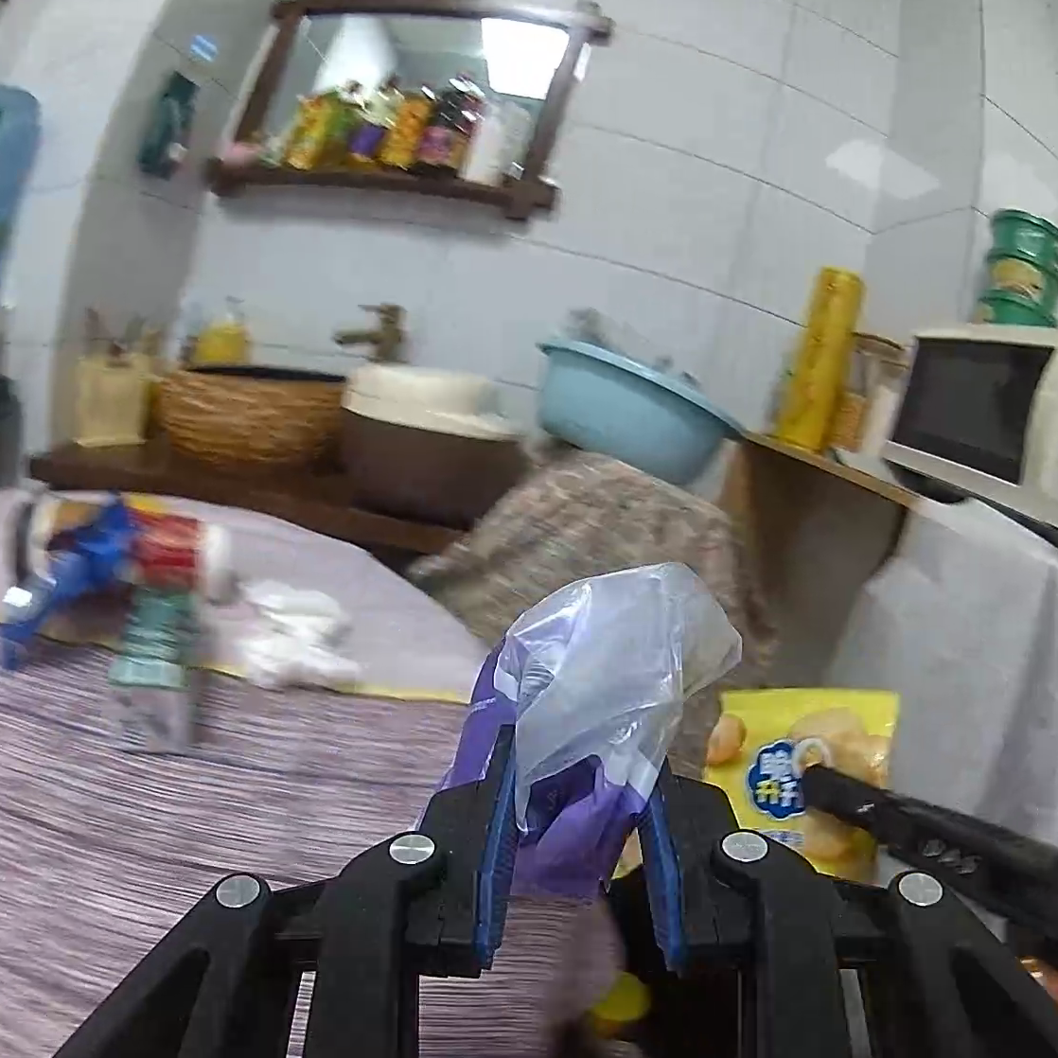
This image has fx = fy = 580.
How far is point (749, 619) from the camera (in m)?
0.891
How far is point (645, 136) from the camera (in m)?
0.919
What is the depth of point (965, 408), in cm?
63.3
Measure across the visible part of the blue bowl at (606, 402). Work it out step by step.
Physical size ≈ 27.8 cm
Edges: (544, 378), (718, 447)
Apparent size = sqrt((718 - 544)^2 + (447 - 378)^2) = 187 px
